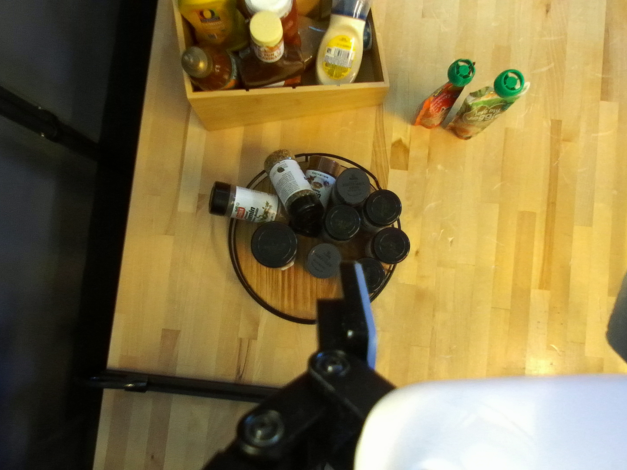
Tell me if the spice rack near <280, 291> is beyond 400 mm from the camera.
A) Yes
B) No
A)

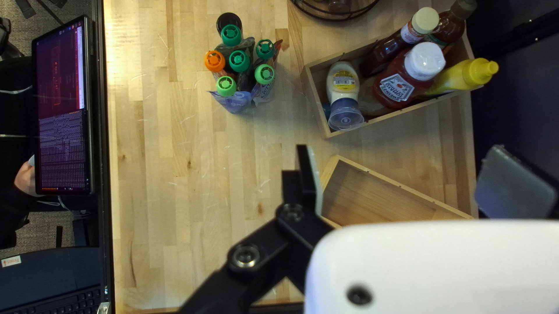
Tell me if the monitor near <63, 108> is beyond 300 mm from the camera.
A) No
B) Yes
B)

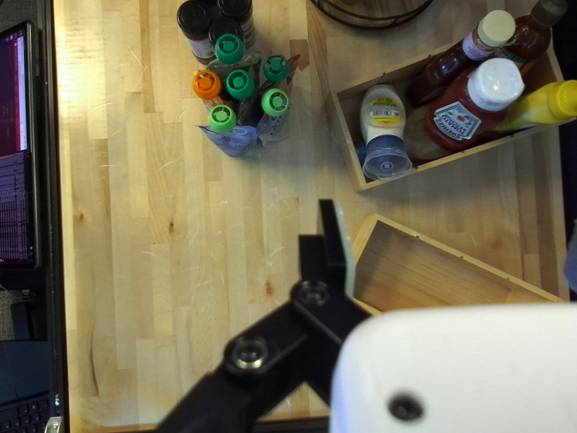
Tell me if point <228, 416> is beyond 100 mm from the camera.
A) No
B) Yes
A)

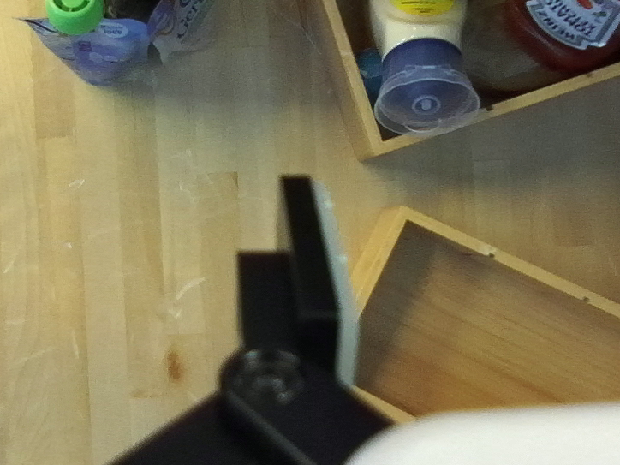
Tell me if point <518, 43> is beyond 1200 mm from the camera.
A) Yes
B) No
B)

